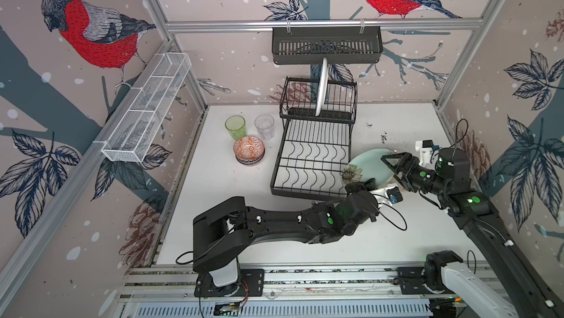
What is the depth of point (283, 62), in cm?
93.9
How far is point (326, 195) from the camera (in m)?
0.91
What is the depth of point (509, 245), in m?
0.47
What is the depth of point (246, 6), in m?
0.92
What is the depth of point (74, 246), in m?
0.60
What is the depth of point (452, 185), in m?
0.57
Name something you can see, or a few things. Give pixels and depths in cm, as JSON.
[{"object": "white plate", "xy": [323, 85], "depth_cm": 78.3}, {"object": "clear drinking glass", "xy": [264, 124], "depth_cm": 112.9}, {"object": "aluminium mounting rail", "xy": [442, 283], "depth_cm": 63.8}, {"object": "horizontal aluminium frame bar", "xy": [272, 26], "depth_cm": 92.7}]
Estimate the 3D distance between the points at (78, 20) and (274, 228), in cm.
70.0
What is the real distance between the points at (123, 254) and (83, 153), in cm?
34.6
